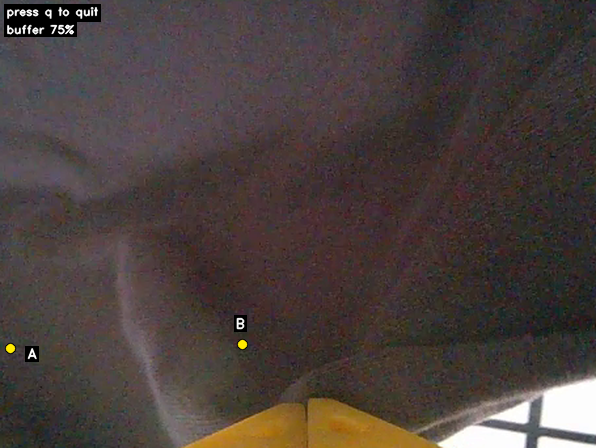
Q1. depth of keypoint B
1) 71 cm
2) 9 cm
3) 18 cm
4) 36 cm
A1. 3

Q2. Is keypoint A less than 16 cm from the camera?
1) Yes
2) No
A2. 2

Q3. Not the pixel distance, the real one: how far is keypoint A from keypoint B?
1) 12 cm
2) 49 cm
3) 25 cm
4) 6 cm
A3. 1

